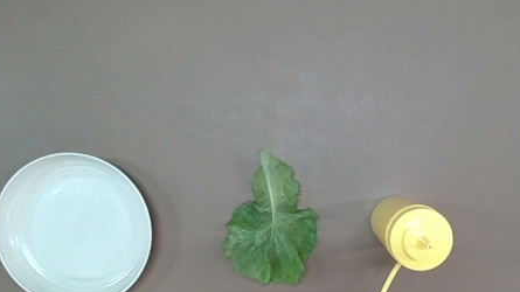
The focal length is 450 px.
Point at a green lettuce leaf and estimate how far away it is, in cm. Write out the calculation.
Position in the image: (270, 230)
Opposite edges: (251, 278), (297, 180)
Span in pixels = √((297 − 251)² + (278 − 180)²) = 108 px
Real span ≈ 14.2 cm
Distance = focal length × real span / span in pixels = 450 × 14.2 / 108 = 59.2 cm
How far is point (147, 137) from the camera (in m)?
0.58
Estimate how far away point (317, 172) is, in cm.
59.1
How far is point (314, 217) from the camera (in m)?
0.59
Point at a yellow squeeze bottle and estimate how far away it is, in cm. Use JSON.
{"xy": [416, 236], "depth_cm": 42.1}
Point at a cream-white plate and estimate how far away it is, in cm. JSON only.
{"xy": [73, 230], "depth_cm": 58.5}
